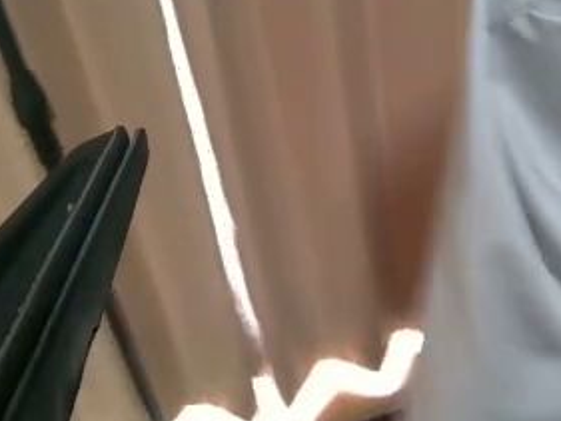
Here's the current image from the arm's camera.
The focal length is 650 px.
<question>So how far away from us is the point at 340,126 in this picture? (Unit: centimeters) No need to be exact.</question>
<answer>100 centimeters</answer>
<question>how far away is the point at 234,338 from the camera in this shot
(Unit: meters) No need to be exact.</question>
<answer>1.17 meters</answer>
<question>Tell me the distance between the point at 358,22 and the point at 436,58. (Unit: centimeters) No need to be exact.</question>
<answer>15 centimeters</answer>
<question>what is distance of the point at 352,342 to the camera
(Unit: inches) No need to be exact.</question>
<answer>52 inches</answer>
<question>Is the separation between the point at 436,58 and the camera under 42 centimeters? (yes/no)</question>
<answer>no</answer>
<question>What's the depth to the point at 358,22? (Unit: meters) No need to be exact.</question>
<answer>0.91 meters</answer>
